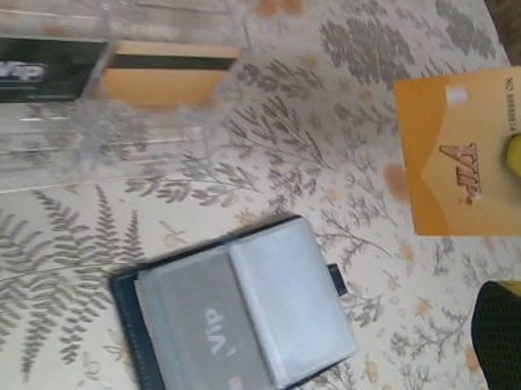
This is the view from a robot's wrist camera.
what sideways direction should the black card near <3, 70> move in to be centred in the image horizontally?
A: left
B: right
B
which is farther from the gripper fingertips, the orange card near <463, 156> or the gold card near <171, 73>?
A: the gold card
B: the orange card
A
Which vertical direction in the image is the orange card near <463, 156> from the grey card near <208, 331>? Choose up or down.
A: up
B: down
A
